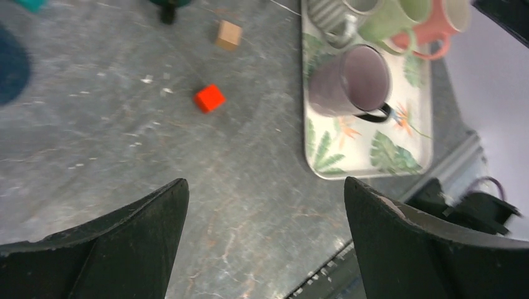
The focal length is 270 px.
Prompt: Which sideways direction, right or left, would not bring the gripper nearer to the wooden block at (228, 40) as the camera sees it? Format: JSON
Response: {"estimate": "right"}

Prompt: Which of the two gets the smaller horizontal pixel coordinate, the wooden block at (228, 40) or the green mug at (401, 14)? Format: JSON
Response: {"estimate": "the wooden block"}

